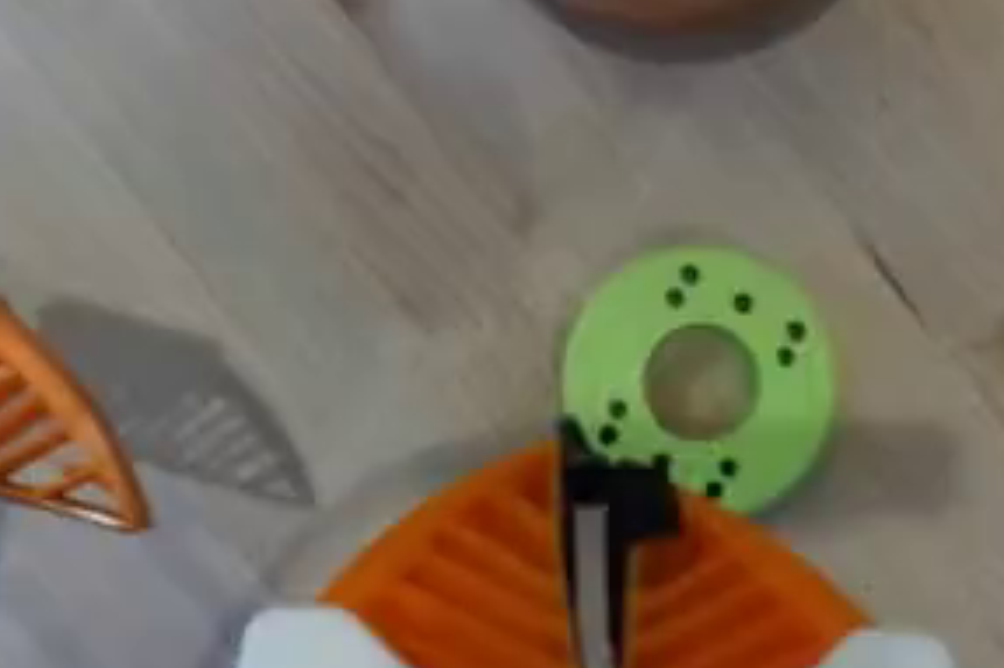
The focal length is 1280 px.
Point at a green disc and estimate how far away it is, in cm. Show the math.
Position in the image: (694, 285)
Edges: (581, 315), (829, 419)
Size in the image = √((829 − 581)² + (419 − 315)²) = 269 px
Actual size ≈ 8.6 cm
Distance from the camera = focal length × actual size ÷ size in the image = 1280 × 8.6 ÷ 269 = 40.9 cm
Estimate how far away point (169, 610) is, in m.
0.419
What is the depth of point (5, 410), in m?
0.256
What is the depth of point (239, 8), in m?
0.415
